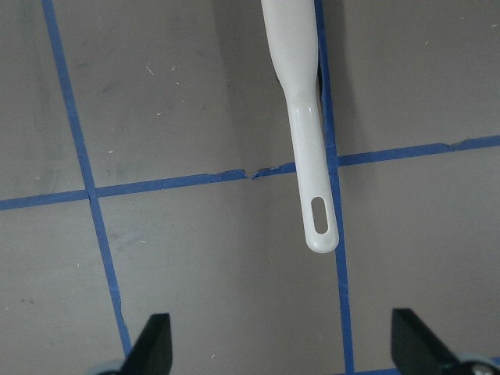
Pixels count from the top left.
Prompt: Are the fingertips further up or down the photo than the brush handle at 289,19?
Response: Down.

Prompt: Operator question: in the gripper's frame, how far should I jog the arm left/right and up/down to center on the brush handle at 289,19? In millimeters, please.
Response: Right by 15 mm, up by 171 mm.

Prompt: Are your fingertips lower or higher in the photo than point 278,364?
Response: Higher.

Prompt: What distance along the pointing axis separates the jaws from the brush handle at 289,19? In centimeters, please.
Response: 12.6 cm.

